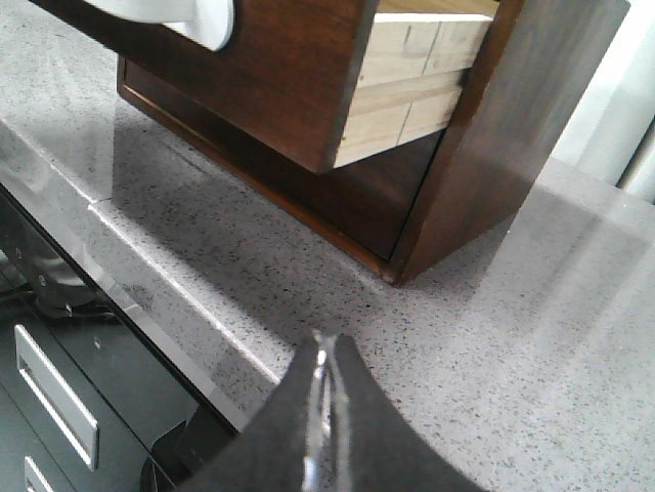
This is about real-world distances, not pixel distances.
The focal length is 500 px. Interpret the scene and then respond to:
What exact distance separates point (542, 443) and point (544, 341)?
0.09m

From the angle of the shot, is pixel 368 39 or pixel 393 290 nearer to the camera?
pixel 368 39

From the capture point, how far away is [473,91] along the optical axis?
0.28m

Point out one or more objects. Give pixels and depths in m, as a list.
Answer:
- metal handle [57,395]: 0.507 m
- drawer [286,81]: 0.198 m

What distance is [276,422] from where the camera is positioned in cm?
7.8

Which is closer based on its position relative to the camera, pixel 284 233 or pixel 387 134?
pixel 387 134

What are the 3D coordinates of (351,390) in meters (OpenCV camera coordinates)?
(0.003, 0.027, 0.087)

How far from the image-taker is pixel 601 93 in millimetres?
691

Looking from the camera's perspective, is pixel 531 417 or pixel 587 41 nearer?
pixel 531 417

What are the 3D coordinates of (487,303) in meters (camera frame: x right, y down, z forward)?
(0.113, 0.050, 0.364)

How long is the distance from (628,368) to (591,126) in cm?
47.0

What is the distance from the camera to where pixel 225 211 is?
0.37m

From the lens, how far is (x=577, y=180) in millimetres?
676

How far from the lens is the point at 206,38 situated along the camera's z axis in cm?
21.5

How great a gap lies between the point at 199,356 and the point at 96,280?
12.0cm

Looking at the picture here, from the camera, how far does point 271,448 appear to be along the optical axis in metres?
0.07

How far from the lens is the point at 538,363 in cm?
32.1

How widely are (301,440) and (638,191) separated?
768mm
